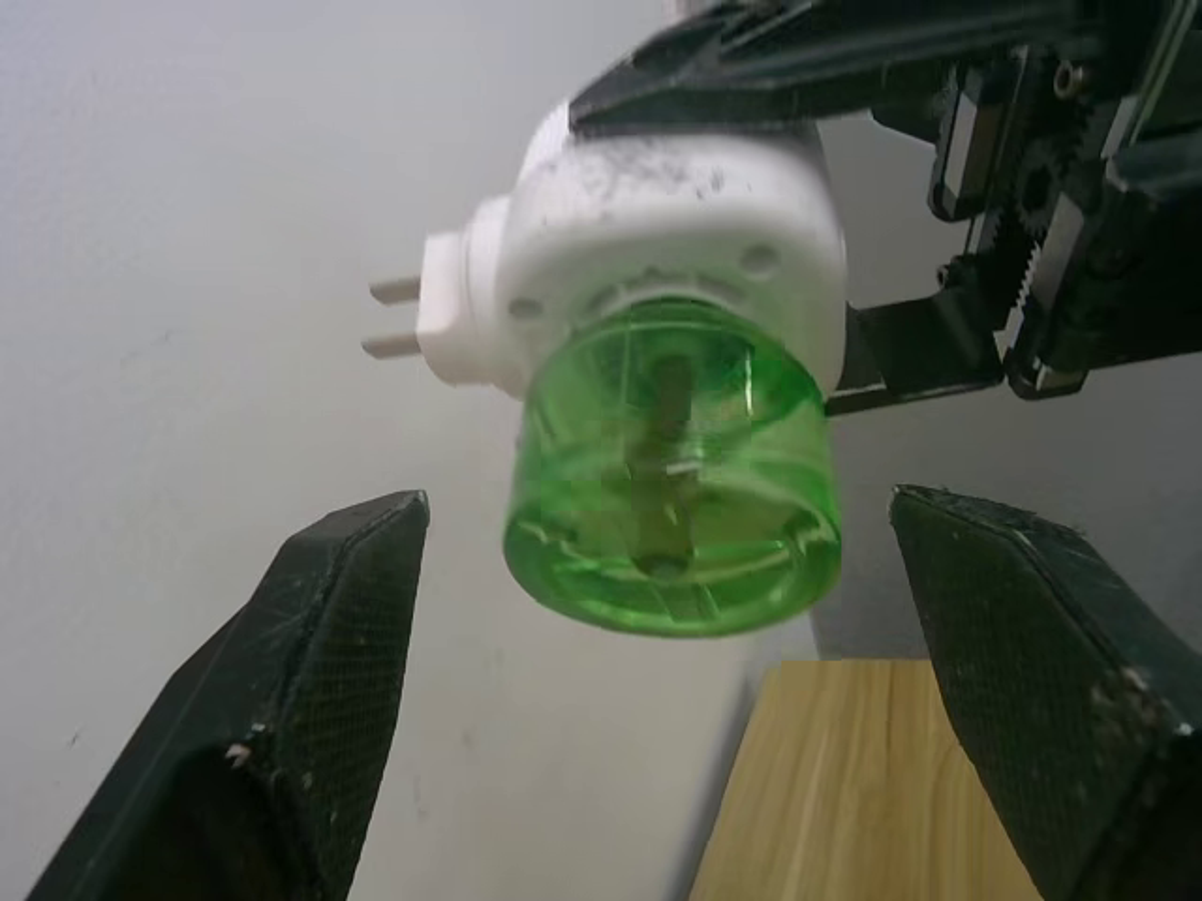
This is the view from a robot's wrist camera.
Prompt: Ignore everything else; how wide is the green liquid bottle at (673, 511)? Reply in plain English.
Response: Around 39mm, I'd say.

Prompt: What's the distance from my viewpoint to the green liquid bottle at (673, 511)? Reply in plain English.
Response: About 87mm from the camera.

